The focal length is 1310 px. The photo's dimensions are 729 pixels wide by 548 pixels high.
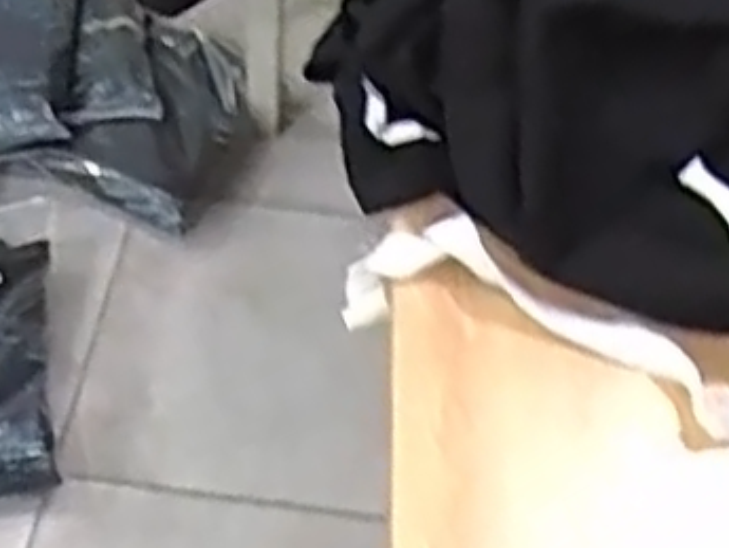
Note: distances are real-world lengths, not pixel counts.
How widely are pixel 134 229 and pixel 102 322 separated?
13.8 centimetres

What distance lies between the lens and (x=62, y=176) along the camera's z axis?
1548 millimetres

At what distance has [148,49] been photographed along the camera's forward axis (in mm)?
1639

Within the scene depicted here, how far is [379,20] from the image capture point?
70.5 cm

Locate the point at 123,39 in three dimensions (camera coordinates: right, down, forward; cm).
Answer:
(-30.4, -29.6, 163.7)

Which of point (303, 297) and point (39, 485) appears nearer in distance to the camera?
point (39, 485)

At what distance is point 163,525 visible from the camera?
1.342 metres

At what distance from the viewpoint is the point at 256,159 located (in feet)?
5.387

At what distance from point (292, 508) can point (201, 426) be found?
131 millimetres

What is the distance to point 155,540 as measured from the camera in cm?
132.8

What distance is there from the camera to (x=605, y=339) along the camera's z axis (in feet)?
2.014

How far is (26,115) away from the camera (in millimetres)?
1528

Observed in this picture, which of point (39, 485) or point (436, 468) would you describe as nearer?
point (436, 468)

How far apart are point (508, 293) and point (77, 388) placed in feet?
2.833

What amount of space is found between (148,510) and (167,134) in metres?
0.450

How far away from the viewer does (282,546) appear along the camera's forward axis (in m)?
1.338

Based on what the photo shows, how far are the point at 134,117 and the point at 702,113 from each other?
1.050m

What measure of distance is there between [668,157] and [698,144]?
0.59 inches

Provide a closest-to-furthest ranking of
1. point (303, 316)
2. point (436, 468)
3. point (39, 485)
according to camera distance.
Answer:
point (436, 468) < point (39, 485) < point (303, 316)

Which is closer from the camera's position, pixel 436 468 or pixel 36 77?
pixel 436 468

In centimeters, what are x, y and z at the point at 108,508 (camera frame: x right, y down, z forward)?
(-26.0, 23.8, 134.7)

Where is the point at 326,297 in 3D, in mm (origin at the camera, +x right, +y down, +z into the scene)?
(-44, 27, 1520)

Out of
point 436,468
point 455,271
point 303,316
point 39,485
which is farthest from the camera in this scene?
point 303,316
